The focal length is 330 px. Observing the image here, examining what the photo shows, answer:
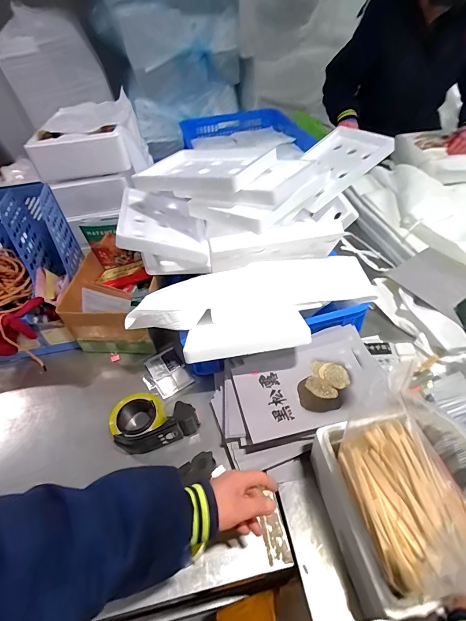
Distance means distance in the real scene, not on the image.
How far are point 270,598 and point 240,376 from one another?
1.468ft

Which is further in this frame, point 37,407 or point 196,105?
point 196,105

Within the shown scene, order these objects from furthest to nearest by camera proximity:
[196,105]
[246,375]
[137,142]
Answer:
[196,105], [137,142], [246,375]

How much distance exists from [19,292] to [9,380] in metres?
0.21

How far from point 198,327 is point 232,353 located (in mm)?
136

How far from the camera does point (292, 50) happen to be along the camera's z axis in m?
1.54

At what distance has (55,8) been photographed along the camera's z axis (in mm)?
1963

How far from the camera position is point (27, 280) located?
30.70 inches

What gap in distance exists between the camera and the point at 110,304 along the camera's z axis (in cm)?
67.4

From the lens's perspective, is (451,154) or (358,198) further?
(451,154)

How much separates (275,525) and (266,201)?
1.822ft

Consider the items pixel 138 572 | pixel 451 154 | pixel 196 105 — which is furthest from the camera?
pixel 196 105

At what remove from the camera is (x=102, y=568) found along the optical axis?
295mm

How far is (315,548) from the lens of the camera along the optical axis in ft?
1.67

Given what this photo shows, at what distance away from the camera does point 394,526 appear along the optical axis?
15.36 inches

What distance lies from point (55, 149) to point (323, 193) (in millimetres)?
666

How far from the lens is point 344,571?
1.598 ft

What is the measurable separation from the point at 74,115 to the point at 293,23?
3.664 feet

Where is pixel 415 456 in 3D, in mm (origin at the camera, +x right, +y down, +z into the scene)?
(239, 192, 432)

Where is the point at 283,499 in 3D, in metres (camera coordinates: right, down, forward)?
(0.086, 0.320, 0.558)

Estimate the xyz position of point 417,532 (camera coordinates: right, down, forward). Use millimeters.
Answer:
(215, 258, 382)

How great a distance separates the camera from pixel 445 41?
108.1cm

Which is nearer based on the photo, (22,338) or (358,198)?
(22,338)
